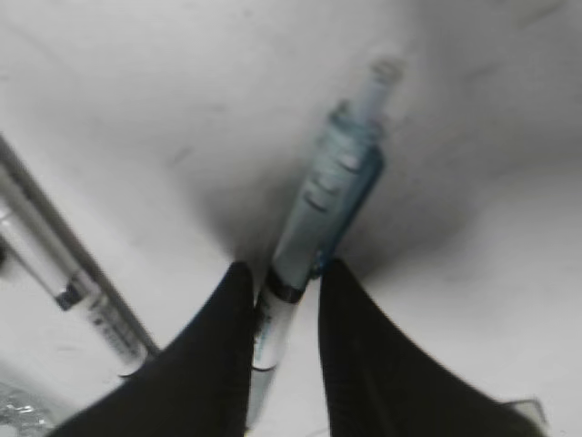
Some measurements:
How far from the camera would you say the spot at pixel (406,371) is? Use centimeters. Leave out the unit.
7.1

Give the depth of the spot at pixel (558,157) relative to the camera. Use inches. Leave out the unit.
3.7

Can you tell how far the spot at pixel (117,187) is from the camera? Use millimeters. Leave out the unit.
106

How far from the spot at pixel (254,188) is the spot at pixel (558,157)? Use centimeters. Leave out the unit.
6.5

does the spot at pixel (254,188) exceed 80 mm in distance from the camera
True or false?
true

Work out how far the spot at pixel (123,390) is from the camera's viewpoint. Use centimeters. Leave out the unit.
6.6

